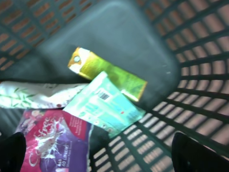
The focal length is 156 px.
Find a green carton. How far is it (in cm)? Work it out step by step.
Location: (126, 80)
Edge pixels: (71, 56), (143, 92)
Size in the image = √((143 - 71)² + (92 - 56)²) = 80 px
Actual size ≈ 14.2 cm
Depth = focal length · actual size / size in the image = 156 · 14.2 / 80 = 27.7 cm
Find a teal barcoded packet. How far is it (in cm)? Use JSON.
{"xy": [105, 107], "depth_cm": 27.0}
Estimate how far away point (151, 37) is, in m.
0.321
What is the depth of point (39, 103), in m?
0.263
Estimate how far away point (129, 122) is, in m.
0.301
